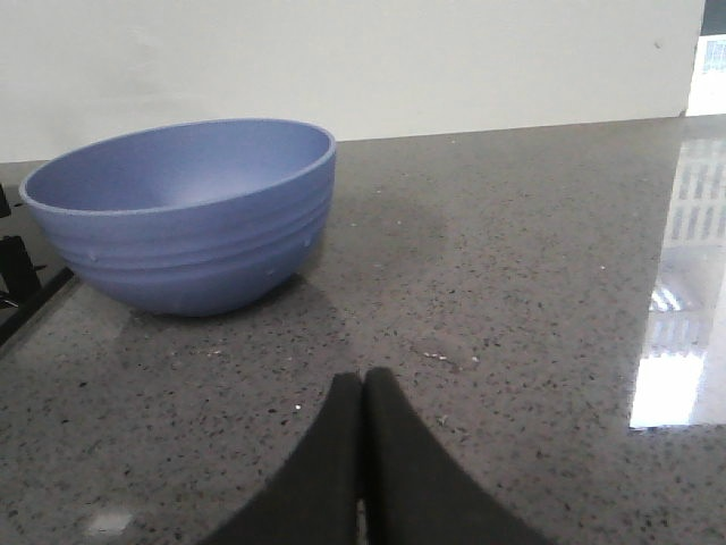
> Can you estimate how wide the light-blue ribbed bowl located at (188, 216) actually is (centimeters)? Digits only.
12.4
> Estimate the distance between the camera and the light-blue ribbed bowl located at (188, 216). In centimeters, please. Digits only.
21.5
